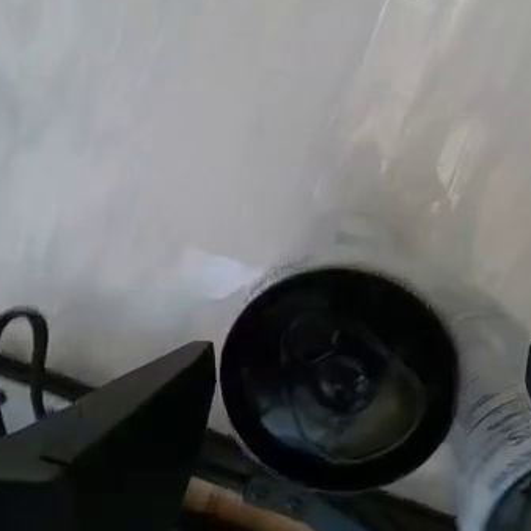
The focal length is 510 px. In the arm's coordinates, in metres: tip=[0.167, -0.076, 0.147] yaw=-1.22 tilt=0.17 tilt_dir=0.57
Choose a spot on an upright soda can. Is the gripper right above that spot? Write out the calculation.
Upright soda can: at (340, 377)
Going straight down, the gripper lands at: (378, 367)
Error right in the image ~ -0.008 m
Error up in the image ~ -0.002 m
Image right, in the arm's axes = (cos(yaw), sin(yaw)) = (cos(-1.22), sin(-1.22)) = (0.344, -0.939)
Image up, in the arm's axes = (-sin(yaw), cos(yaw)) = (0.939, 0.344)
Move = error right * image right + error up * image up = -0.008 * (0.344, -0.939) + (-0.002) * (0.939, 0.344) = (-0.005, 0.007) m
New position = tip + move = (0.167, -0.076) + (-0.005, 0.007) = (0.162, -0.069) m
Distance to move = sqrt((-0.005)**2 + 0.007**2) = 0.009 m
Lined up (within 0.02 m)? 0.009 < 0.02, so yes
